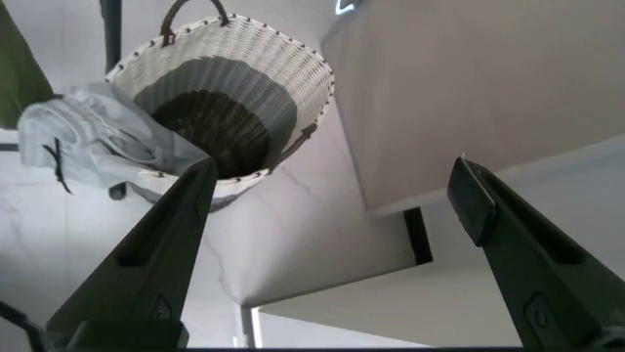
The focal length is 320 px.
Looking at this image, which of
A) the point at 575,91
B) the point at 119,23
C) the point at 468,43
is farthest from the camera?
the point at 468,43

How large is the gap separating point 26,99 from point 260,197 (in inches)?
26.93

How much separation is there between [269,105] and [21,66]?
0.56 meters

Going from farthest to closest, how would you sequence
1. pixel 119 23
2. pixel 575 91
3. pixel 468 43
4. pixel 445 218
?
pixel 445 218
pixel 468 43
pixel 575 91
pixel 119 23

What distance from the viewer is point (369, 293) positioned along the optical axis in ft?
2.63

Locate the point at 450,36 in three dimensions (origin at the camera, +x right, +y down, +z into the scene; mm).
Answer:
(439, -432, 972)

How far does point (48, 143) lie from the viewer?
1.530 ft

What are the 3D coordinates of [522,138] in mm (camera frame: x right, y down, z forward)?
(573, -101, 838)

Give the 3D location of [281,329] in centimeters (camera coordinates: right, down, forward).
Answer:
(-6.4, 35.0, 71.9)

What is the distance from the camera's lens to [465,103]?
3.096 feet

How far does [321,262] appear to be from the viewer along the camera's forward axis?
3.643 ft

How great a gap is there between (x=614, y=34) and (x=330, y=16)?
1092 mm

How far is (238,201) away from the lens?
1016 mm

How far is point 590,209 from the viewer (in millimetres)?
800

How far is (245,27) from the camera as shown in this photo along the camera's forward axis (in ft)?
2.21

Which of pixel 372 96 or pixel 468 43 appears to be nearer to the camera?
pixel 468 43

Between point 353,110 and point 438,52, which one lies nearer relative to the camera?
point 438,52

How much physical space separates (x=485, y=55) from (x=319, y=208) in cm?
71.4

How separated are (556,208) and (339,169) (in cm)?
70.0

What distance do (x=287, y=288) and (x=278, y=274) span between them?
0.183 ft

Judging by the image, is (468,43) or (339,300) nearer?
(339,300)

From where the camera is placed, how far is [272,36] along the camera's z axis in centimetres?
70.6

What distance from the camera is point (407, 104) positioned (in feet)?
3.60
